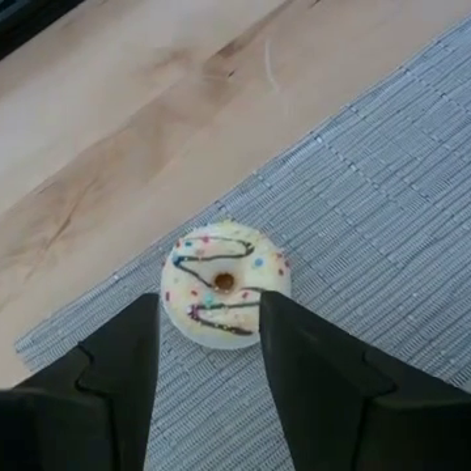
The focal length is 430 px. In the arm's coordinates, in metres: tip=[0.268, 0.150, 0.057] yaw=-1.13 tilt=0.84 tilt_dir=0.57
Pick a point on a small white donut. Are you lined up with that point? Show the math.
Small white donut: at (225, 283)
Spot straight below the gripper: (222, 355)
Error right in the picture ≈ 0.003 m
Error up in the picture ≈ 0.024 m
Picture right, in the arm's axes = (cos(yaw), sin(yaw)) = (cos(-1.13), sin(-1.13)) = (0.427, -0.904)
Picture up, in the arm's axes = (-sin(yaw), cos(yaw)) = (0.904, 0.427)
Move = error right × picture right + error up × picture up = 0.003 × (0.427, -0.904) + 0.024 × (0.904, 0.427) = (0.023, 0.008) m
New position = tip + move = (0.268, 0.150) + (0.023, 0.008) = (0.291, 0.158) m
Distance to move = √(0.023² + 0.008²) = 0.024 m
Lined up (within 0.02 m)? 0.024 ≥ 0.02, so no
